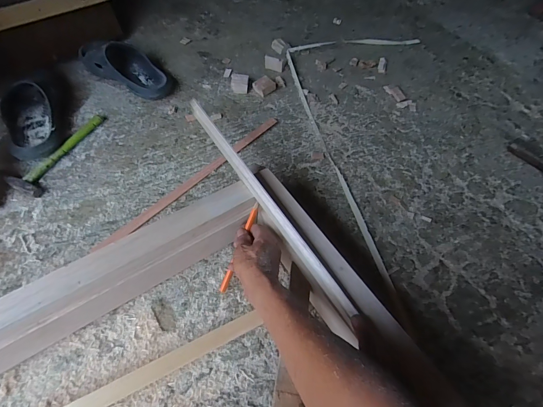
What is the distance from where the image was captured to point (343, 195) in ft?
2.182

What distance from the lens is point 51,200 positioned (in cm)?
62.0

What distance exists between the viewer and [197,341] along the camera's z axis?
49.0 centimetres

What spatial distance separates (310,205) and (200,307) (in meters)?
0.297

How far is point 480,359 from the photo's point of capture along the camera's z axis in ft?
1.662

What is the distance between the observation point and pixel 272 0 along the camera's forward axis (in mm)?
1113

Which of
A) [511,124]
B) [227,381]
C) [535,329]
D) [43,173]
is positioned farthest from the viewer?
[511,124]

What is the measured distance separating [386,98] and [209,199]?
1.995 ft

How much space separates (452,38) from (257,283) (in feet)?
3.589

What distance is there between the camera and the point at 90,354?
47.4cm

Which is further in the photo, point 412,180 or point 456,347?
point 412,180

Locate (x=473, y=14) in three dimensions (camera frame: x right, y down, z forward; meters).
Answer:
(0.738, -0.691, 1.136)

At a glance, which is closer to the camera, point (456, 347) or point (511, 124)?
point (456, 347)

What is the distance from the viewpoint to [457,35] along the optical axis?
1038 millimetres

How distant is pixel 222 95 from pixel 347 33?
499 millimetres

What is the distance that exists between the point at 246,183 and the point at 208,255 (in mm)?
159

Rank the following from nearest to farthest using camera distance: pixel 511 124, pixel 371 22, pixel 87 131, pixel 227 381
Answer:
pixel 227 381 < pixel 87 131 < pixel 511 124 < pixel 371 22

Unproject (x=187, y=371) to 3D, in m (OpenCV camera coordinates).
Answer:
(-0.127, 0.255, 0.472)

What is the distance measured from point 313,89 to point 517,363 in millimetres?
730

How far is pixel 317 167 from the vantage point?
70.8 cm

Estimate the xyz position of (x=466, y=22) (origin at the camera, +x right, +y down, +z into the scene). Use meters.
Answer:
(0.685, -0.633, 1.091)

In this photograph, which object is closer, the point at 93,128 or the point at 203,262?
the point at 203,262

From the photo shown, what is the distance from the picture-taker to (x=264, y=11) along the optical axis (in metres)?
1.073
